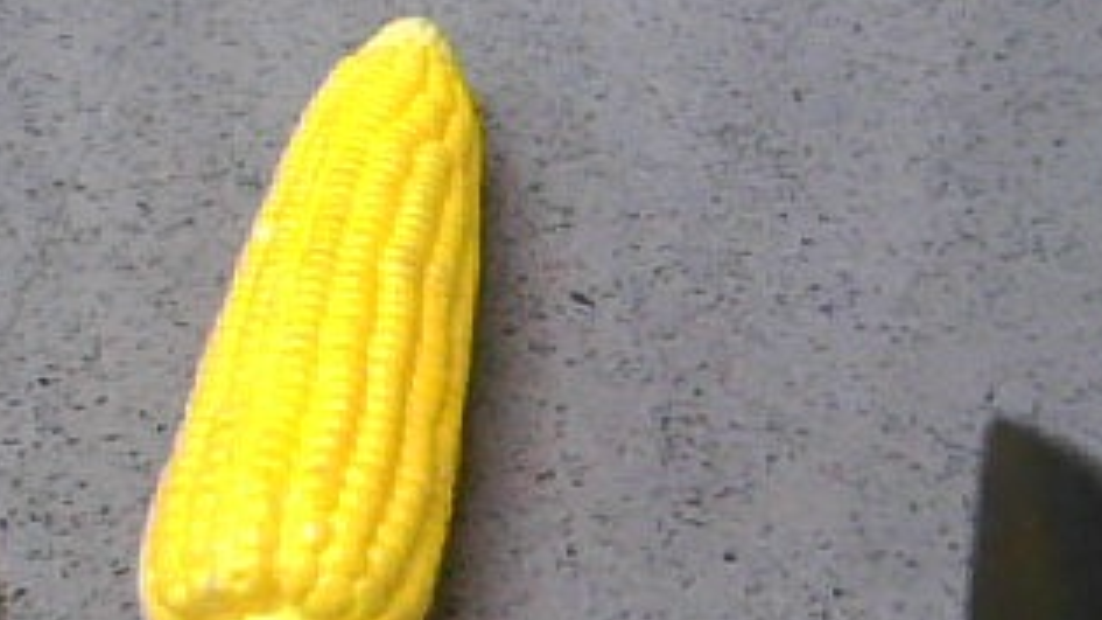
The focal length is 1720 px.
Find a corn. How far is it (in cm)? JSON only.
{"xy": [299, 527], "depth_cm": 27.8}
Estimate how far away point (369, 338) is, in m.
0.31
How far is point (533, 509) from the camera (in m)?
0.34
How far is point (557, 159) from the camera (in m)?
0.42
